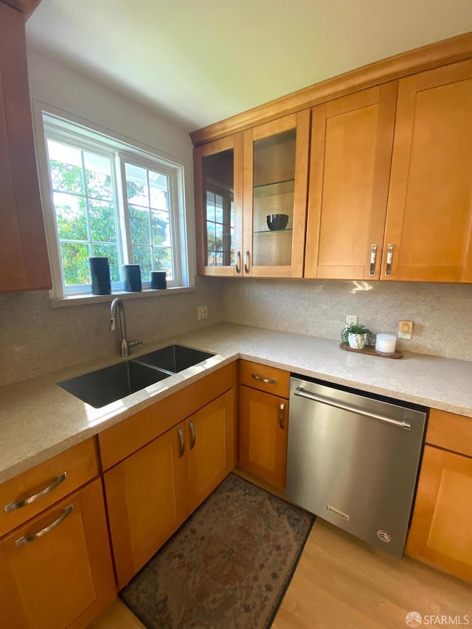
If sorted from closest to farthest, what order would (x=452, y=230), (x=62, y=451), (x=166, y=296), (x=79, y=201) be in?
(x=62, y=451) < (x=452, y=230) < (x=79, y=201) < (x=166, y=296)

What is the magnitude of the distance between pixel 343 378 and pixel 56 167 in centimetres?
177

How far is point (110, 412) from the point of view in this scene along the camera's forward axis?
91 cm

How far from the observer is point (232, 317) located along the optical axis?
225 centimetres

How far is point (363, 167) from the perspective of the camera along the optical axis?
4.12ft

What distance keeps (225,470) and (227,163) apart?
2018 millimetres

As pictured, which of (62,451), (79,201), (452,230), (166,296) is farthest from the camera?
(166,296)

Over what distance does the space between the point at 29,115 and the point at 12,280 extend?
565 mm

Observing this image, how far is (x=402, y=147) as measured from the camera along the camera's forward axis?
1163mm

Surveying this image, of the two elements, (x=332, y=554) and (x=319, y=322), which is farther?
(x=319, y=322)

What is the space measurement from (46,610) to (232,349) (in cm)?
120

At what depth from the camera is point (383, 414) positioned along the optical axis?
3.60 ft

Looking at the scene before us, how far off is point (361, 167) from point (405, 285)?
0.71 m

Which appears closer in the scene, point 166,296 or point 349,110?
point 349,110

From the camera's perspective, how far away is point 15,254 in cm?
87

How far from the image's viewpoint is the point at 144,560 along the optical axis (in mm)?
1137

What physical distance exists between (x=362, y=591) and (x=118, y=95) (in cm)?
273

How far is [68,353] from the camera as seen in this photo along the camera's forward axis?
1.31m

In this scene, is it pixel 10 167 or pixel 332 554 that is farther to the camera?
pixel 332 554

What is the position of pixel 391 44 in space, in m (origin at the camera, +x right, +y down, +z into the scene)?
(0.64, -1.12, 1.04)

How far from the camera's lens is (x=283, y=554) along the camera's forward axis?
125 cm

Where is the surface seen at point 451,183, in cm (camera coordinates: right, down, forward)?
(94, -57, 110)

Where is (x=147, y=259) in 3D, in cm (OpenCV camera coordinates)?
(-61, -38, 173)
